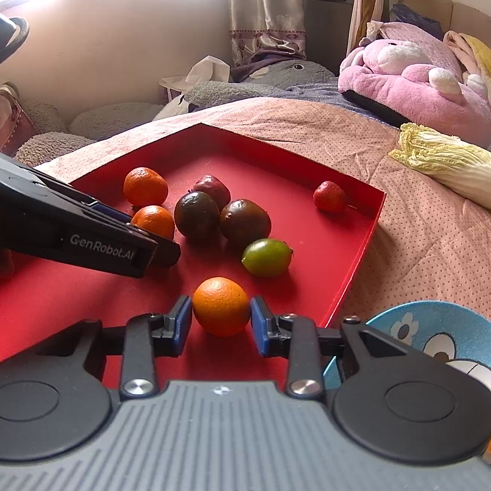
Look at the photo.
<question>How far is the orange located at 221,306 away from the red tray located at 47,295, in inches? A rough figure will do.</question>
<answer>5in</answer>
<question>0.7in of clearance, enough for the orange located at 221,306?</question>
<answer>no</answer>
<question>Compare the blue cartoon bowl with the small red fruit located at 328,196: which one is closer to the camera?</question>
<answer>the blue cartoon bowl</answer>
